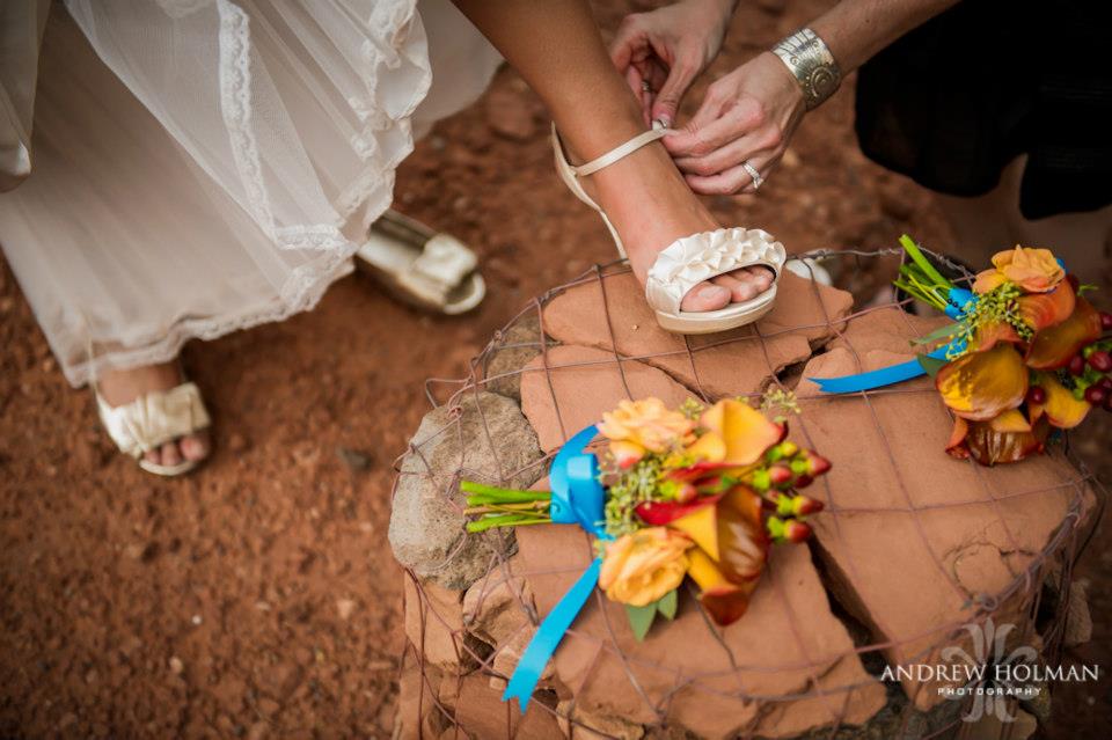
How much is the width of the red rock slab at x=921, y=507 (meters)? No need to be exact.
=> 0.21
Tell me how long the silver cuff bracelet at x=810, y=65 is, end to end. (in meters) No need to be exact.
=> 0.06
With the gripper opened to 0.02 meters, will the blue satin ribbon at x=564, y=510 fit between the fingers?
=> No
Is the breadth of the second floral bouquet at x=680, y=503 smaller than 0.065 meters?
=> No
